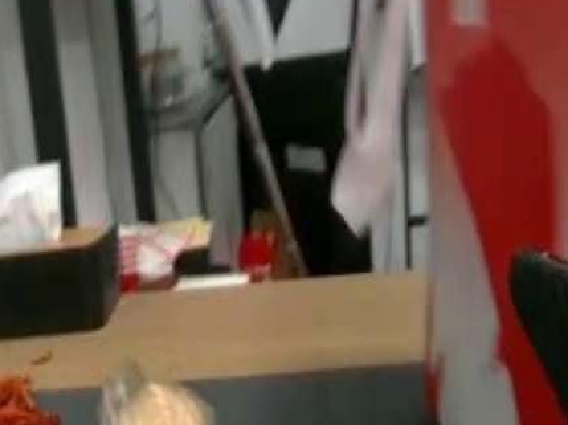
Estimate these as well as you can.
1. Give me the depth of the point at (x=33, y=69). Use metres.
0.876 m
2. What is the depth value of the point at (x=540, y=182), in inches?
9.8 in
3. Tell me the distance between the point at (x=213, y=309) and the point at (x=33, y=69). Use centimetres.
38.5 cm
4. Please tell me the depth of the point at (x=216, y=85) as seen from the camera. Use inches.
90.5 in
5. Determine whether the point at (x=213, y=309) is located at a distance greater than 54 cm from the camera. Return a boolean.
True
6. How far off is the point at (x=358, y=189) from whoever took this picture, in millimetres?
285 mm
